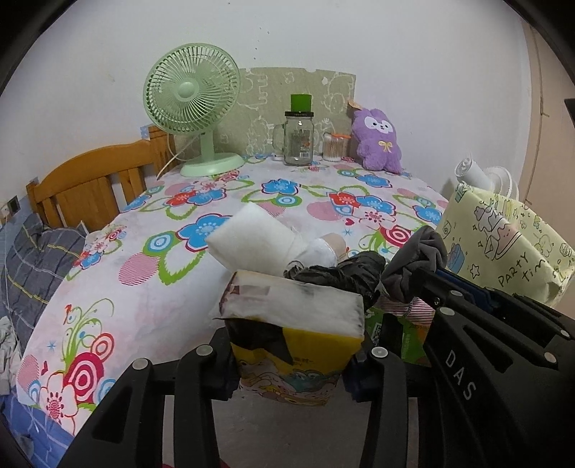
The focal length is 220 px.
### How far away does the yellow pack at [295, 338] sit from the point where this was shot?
6.6 cm or so.

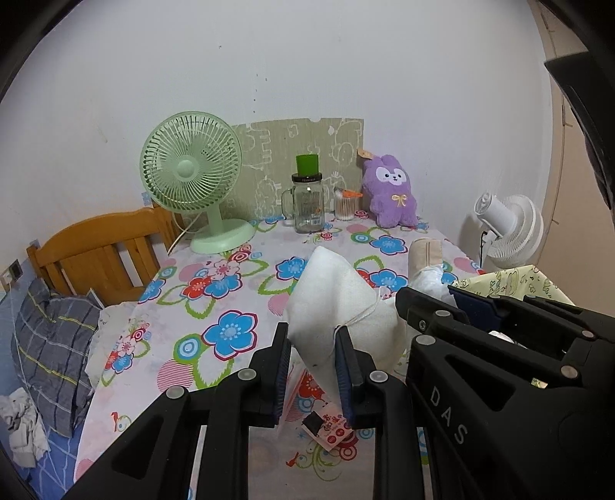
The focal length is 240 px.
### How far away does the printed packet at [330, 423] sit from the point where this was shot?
19.8 cm or so.

